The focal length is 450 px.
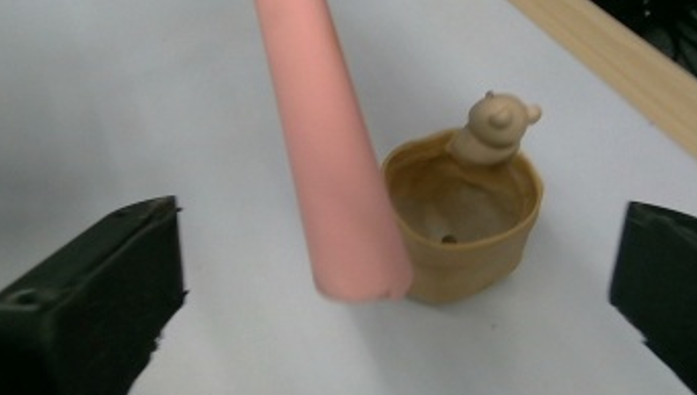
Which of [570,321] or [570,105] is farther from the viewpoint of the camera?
[570,105]

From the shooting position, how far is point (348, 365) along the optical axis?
0.243 m

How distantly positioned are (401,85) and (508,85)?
8.3 centimetres

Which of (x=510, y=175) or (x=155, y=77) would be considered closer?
(x=510, y=175)

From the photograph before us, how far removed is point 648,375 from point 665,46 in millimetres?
1496

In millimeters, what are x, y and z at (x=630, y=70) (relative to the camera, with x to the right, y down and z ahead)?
(237, -106, 368)

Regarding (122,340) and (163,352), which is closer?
(122,340)

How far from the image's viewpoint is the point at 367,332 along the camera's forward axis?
251mm

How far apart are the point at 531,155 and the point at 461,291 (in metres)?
0.125

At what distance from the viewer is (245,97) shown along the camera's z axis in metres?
0.343

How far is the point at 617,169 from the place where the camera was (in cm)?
30.1

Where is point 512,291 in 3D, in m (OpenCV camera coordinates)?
(0.096, 0.055, 0.263)

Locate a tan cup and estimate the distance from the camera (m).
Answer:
(463,214), 0.256 m

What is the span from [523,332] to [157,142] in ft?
0.891

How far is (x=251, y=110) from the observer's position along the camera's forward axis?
336 mm

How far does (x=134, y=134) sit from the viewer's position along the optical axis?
1.073ft

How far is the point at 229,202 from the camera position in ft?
0.970

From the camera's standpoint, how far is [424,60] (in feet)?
1.178
